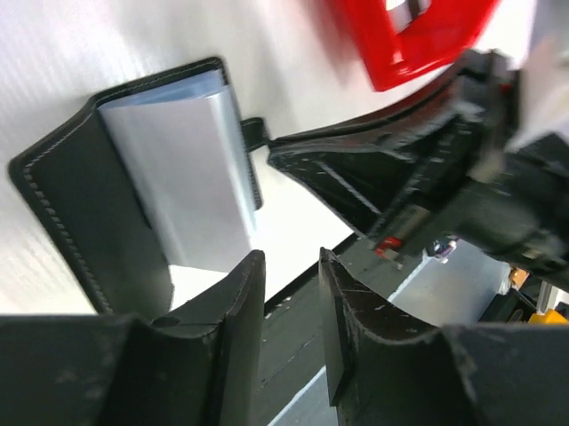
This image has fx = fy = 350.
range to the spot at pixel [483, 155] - 5 in
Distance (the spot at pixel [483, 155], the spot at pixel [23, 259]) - 8 in
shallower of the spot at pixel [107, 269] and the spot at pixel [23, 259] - The spot at pixel [107, 269]
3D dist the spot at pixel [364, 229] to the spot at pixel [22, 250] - 7 in
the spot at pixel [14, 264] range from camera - 6 in
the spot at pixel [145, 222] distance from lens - 7 in
